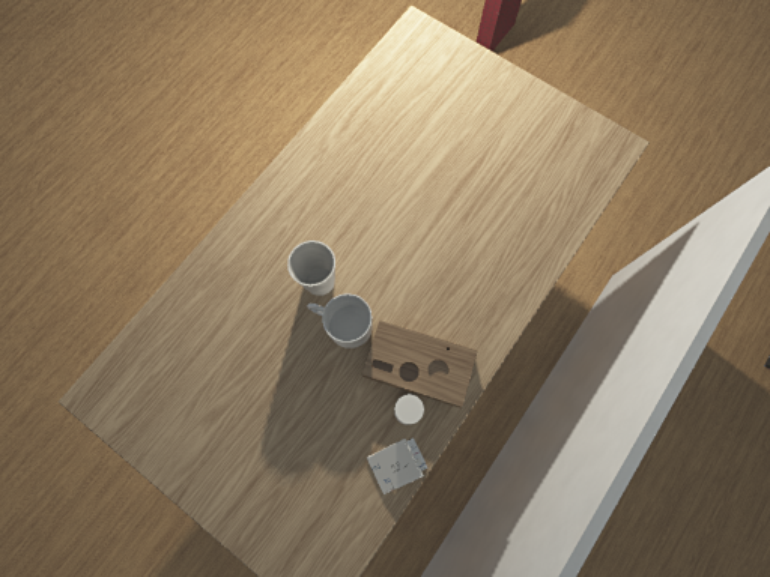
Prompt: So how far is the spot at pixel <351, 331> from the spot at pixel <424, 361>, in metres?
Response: approximately 0.161 m

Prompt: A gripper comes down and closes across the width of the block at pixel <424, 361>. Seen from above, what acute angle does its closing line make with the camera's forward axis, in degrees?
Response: approximately 18 deg

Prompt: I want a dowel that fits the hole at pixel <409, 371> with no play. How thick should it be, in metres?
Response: approximately 0.038 m

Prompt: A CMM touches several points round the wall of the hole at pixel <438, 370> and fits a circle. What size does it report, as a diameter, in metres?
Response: approximately 0.039 m

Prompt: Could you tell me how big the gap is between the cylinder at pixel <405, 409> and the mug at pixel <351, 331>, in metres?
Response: approximately 0.129 m

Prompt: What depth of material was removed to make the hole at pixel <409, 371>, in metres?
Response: approximately 0.019 m

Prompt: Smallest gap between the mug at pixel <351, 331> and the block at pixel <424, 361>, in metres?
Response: approximately 0.010 m

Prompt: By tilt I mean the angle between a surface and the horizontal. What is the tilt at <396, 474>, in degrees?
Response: approximately 29 deg

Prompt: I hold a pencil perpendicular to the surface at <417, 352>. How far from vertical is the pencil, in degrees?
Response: approximately 0 deg

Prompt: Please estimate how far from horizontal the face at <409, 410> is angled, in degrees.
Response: approximately 0 deg

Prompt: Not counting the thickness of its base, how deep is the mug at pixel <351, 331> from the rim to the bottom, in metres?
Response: approximately 0.078 m

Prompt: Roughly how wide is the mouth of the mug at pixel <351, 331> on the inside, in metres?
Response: approximately 0.087 m

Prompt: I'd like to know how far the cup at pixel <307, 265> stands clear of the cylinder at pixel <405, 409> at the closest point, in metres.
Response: approximately 0.246 m

